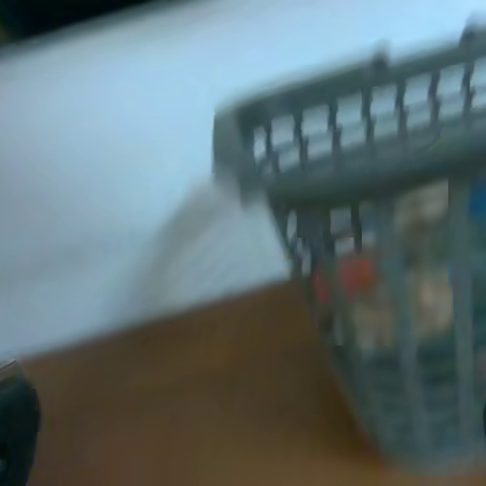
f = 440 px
Q1. Left/right offset of the basket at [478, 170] with respect to the end effector?
A1. I'd say 9.1 cm to the right.

Q2. Along the gripper's forward direction, how far do the fingertips have left to the basket?
A2. Around 12.0 cm forward.

